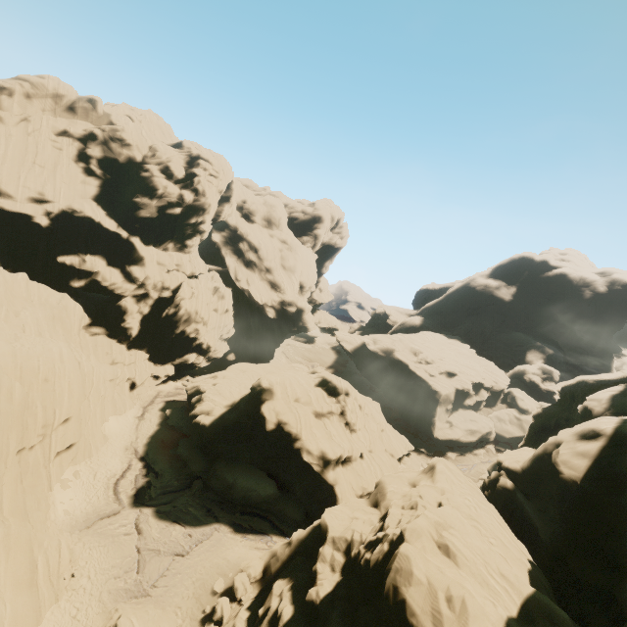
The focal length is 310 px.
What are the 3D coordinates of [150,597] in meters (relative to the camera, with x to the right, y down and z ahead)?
(-10.39, 18.07, 19.97)

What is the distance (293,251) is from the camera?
78000 mm

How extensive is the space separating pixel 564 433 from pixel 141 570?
3340cm

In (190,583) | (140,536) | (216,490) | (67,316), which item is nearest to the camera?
(190,583)

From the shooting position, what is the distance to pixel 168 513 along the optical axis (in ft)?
86.8

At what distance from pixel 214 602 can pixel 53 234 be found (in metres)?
44.9

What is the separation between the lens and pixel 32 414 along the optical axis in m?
24.4

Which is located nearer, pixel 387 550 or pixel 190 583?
pixel 387 550

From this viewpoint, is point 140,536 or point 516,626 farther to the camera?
point 140,536

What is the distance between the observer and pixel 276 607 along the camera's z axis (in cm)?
1769

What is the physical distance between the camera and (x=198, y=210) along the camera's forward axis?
164 feet

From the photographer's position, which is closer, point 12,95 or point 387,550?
point 387,550

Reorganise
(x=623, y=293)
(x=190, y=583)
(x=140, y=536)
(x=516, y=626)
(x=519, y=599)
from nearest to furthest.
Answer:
(x=516, y=626), (x=519, y=599), (x=190, y=583), (x=140, y=536), (x=623, y=293)

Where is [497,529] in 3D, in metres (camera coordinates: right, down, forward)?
(10.83, 12.74, 18.48)

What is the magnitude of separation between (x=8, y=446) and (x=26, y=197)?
33814 millimetres

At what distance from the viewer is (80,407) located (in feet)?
95.5

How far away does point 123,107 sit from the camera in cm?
6200

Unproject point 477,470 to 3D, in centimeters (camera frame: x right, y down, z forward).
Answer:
(2530, 2425, 4834)

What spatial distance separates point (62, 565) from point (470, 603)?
79.1 ft

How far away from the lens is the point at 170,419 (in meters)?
38.5

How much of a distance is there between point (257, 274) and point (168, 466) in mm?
45517

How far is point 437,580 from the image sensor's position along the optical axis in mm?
14203

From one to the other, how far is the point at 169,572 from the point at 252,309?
50.2 metres
